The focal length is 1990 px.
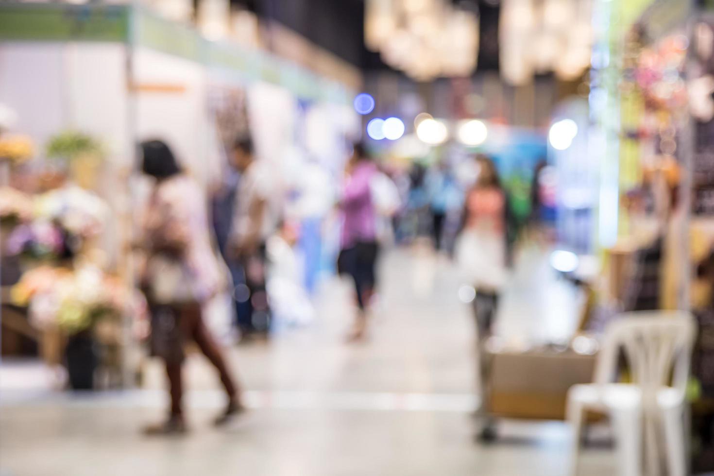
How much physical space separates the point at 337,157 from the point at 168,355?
15465 mm

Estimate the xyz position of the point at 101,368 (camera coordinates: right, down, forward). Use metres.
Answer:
(-1.62, 0.83, 12.61)

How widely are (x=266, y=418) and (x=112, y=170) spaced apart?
8.67 feet

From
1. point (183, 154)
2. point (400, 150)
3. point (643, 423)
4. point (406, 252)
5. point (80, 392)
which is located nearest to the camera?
point (643, 423)

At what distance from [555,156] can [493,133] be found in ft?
26.5

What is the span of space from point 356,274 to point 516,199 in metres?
23.3

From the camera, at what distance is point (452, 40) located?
27042mm

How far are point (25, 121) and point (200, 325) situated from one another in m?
3.32

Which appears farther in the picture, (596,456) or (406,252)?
(406,252)

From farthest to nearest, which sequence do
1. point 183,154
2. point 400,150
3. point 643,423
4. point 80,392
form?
1. point 400,150
2. point 183,154
3. point 80,392
4. point 643,423

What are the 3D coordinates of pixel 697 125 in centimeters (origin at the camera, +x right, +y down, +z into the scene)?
(153, -51, 894)

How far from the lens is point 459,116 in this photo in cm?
5183

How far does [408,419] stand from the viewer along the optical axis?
11.4m

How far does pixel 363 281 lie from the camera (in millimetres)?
16906

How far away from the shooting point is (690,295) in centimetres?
900

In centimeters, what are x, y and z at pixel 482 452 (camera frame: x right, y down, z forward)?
(63, 109, 1004)

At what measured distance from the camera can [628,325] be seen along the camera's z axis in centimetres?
838

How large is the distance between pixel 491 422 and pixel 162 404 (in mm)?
2464

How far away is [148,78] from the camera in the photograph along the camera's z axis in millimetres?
14985

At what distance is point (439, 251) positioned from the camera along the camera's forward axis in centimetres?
3455

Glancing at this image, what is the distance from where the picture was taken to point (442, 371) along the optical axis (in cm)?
1430

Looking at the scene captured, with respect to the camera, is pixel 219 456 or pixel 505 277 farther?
pixel 505 277
